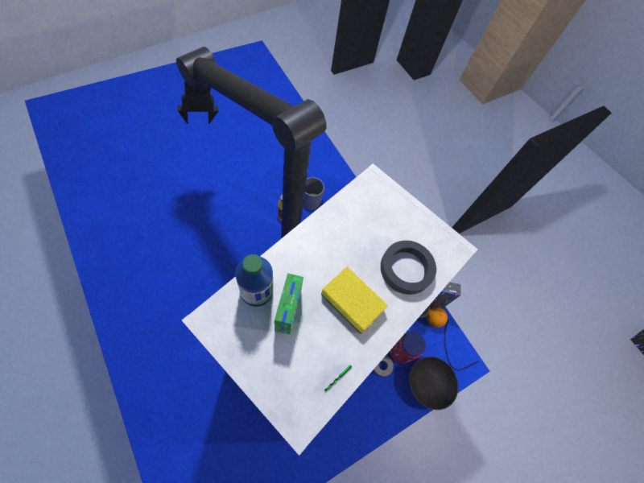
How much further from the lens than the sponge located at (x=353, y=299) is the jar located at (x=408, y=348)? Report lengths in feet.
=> The gap is 1.6 ft.
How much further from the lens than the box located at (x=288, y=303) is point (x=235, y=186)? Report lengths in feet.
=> The gap is 3.1 ft.
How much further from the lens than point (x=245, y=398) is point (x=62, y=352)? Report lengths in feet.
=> The gap is 2.3 ft.
